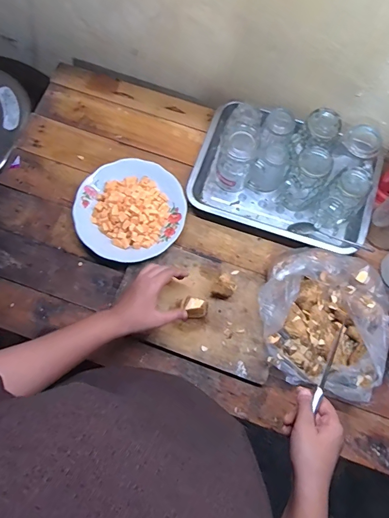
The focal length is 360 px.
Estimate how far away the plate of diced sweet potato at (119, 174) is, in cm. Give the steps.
Endpoints: (71, 210), (187, 210)
True span ≈ 22.4 cm
Span in pixels = 187 - 71 = 116 px
Distance from the camera = focal length · true span / span in pixels = 360 · 22.4 / 116 = 69.5 cm
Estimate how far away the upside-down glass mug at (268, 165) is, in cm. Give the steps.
Endpoints: (278, 143), (260, 192)
True span ≈ 10.1 cm
Span in pixels = √((278 - 260)² + (192 - 143)²) = 52 px
Distance from the camera = focal length · true span / span in pixels = 360 · 10.1 / 52 = 69.9 cm
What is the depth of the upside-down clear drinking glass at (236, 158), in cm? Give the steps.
Endpoints: (246, 131), (224, 191)
True span ≈ 12.0 cm
Span in pixels = √((246 - 224)² + (191 - 131)²) = 64 px
Distance from the camera = focal length · true span / span in pixels = 360 · 12.0 / 64 = 67.5 cm
